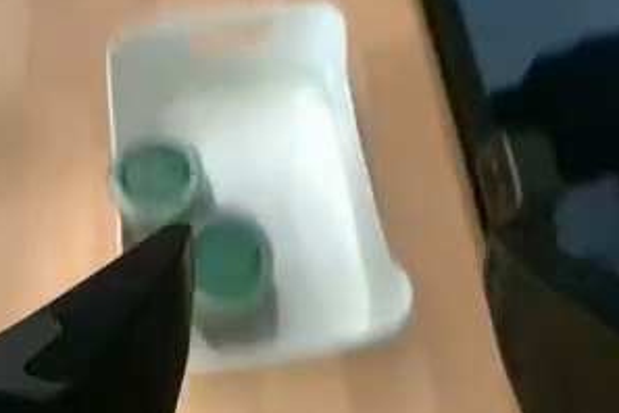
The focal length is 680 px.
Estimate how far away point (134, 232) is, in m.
0.323
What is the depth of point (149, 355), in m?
0.081
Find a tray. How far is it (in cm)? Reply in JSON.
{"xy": [230, 78], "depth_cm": 45.0}
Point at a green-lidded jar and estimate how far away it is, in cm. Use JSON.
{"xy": [236, 301], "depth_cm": 28.7}
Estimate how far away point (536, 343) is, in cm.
8.8
